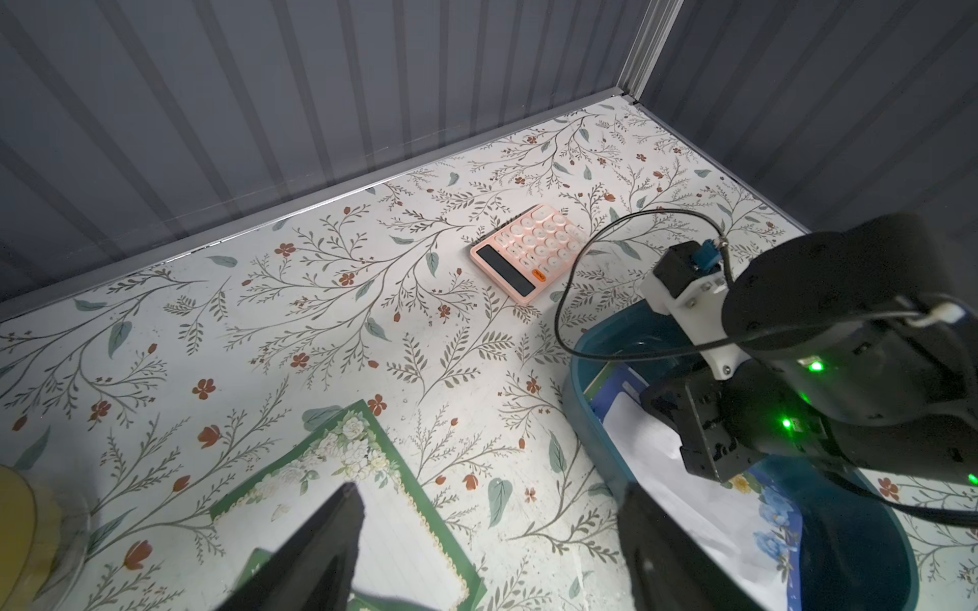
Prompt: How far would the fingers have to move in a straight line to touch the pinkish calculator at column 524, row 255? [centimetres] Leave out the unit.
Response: 31.0

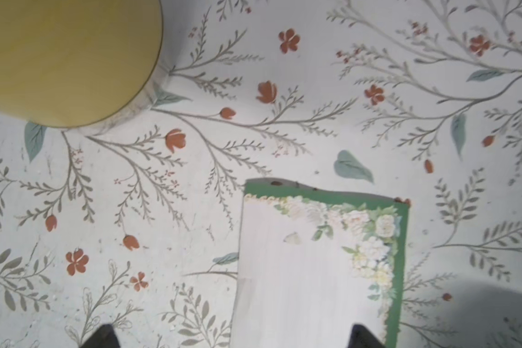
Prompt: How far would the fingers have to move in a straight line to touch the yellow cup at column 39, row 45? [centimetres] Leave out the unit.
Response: 10.1

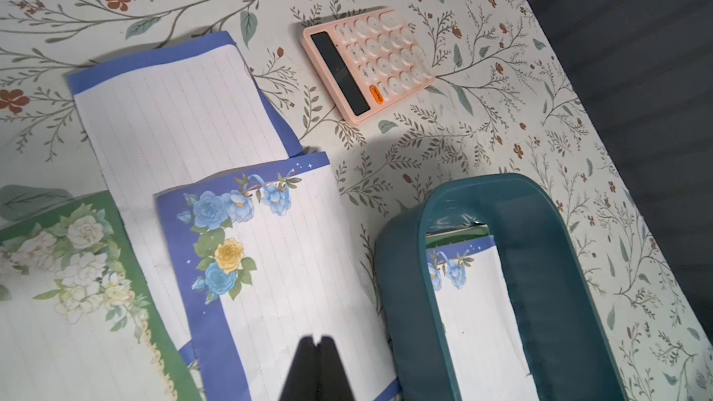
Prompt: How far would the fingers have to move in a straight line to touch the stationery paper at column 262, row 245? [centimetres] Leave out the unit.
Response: 13.0

